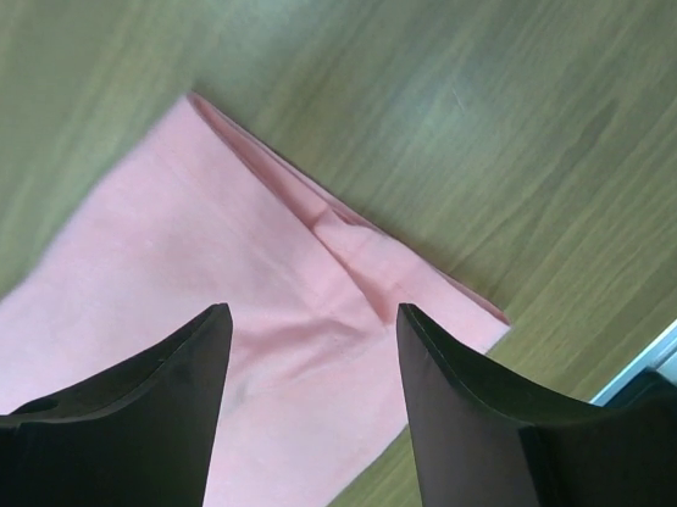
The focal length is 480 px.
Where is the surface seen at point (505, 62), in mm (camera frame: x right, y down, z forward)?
(73, -84, 210)

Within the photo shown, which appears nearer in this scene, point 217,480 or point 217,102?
point 217,102

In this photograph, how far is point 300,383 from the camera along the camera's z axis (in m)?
0.265

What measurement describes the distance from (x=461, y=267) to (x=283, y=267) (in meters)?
0.091

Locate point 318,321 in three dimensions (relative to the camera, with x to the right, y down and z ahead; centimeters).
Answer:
(-1.0, 3.5, 25.1)

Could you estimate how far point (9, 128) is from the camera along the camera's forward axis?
0.203 meters

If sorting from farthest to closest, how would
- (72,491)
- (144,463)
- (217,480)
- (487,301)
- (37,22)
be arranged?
(217,480), (487,301), (37,22), (144,463), (72,491)

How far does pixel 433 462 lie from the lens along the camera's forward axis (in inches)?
3.93

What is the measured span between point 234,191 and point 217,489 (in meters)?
0.189

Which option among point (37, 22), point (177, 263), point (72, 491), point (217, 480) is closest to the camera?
point (72, 491)

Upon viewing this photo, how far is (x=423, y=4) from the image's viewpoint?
0.198 metres

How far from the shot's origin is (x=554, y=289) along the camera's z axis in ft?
0.839

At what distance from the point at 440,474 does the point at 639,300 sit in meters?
0.224

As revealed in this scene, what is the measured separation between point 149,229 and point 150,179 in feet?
0.080

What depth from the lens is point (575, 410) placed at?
6.9 centimetres

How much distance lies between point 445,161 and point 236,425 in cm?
18.6

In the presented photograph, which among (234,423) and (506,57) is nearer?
(506,57)

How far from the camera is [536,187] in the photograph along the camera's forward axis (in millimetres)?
233

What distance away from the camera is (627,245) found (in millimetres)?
249

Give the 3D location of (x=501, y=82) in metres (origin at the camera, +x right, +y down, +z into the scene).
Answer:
(0.073, -0.076, 0.213)

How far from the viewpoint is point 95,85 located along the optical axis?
0.655ft

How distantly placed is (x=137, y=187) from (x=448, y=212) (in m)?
0.147

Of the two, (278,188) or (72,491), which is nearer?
(72,491)
